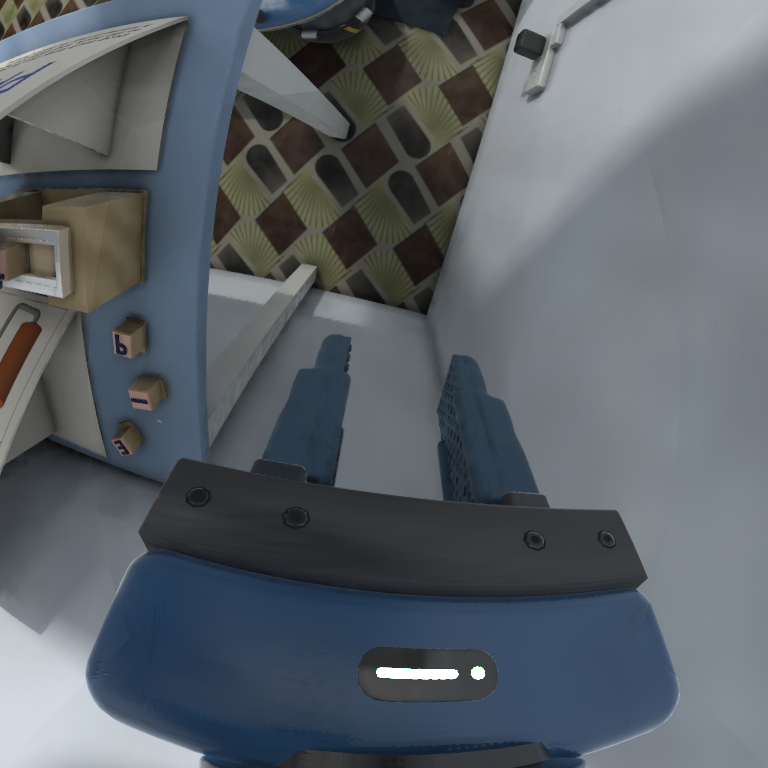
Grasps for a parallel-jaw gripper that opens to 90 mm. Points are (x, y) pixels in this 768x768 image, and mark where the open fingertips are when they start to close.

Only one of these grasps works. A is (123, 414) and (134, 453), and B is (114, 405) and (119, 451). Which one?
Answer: A

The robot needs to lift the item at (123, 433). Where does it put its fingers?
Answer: [[119, 418], [139, 451]]

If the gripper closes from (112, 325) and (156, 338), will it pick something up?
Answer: Yes

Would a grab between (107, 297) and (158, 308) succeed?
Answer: No

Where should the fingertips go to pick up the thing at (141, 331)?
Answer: [[111, 336], [158, 332]]

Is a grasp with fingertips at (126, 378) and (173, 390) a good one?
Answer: Yes

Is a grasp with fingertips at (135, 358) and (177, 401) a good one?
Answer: No

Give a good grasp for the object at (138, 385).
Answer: [[151, 363], [151, 412]]

